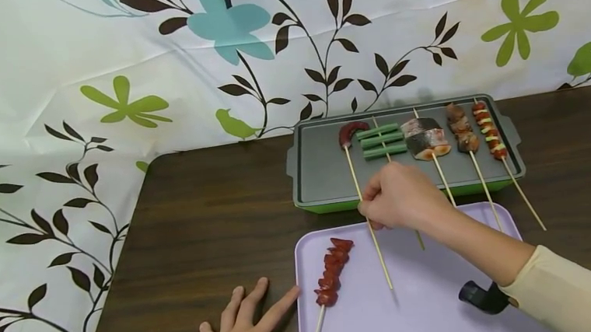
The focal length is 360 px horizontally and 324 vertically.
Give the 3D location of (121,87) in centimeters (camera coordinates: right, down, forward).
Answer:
(-24.1, -12.1, 54.0)

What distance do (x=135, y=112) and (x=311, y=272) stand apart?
371 millimetres

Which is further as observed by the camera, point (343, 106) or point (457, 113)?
point (343, 106)

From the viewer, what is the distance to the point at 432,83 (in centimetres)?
54.8

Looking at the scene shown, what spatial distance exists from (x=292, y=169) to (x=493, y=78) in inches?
14.24

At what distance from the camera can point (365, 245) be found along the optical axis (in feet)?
1.615

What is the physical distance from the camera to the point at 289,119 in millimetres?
614

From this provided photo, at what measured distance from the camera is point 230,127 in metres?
0.640

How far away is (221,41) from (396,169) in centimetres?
29.3

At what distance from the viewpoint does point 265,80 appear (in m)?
0.528

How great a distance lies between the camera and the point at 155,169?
2.386ft

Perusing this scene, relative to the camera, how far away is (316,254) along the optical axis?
1.636 feet

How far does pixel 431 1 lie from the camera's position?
1.344ft

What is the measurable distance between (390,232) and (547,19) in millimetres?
391

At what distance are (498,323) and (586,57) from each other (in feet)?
1.508

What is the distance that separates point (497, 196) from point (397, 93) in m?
0.236

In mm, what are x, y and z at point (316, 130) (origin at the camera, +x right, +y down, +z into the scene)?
(33, -62, 558)

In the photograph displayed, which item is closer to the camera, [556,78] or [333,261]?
[333,261]

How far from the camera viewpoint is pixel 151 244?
606 mm

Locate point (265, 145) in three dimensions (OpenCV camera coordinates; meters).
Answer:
(-0.055, -0.043, 0.690)
